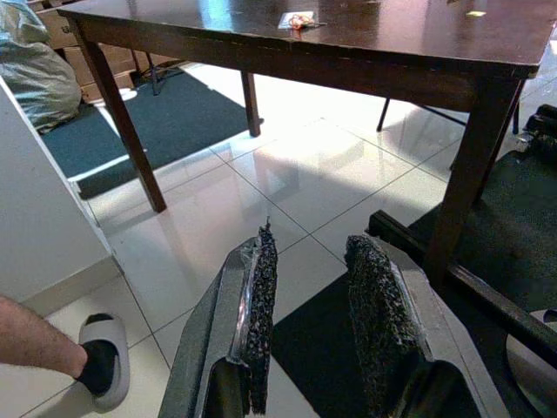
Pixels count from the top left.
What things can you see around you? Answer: A wooden table, dark mats, a tiled floor, a person's foot in a slipper, a plastic bag, cardboard boxes
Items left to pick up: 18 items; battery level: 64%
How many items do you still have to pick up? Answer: I still have 18 items to pick up.
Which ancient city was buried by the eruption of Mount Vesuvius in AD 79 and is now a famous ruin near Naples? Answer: Pompeii
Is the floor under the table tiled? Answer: Yes, the floor under the table is covered in tiles.
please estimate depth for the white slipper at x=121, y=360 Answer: 84.3 centimetres
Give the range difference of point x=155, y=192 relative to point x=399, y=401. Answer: 110.1 centimetres
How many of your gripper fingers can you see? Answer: Two
